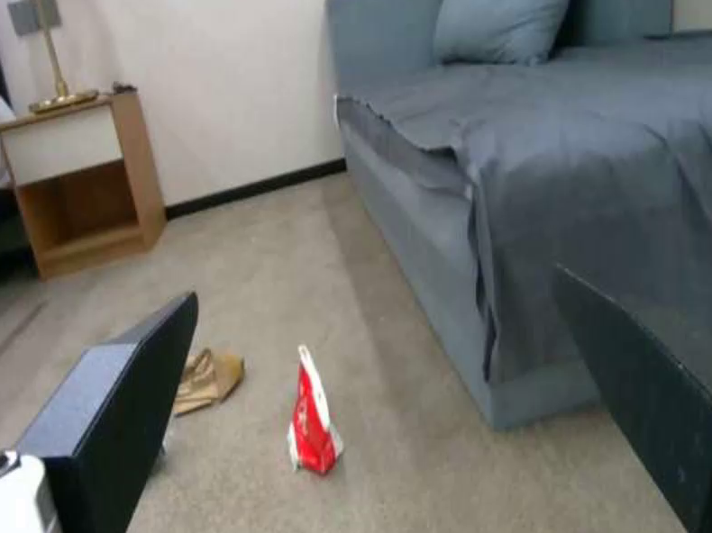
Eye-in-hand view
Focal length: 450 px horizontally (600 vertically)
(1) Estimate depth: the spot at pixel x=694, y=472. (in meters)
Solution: 0.084 m
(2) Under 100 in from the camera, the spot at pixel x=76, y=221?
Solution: yes
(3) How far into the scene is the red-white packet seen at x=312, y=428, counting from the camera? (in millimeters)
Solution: 654 mm
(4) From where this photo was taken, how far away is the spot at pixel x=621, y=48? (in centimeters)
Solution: 103.5 cm
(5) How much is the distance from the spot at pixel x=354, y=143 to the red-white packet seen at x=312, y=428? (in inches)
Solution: 29.7 in
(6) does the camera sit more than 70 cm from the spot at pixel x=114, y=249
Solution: yes
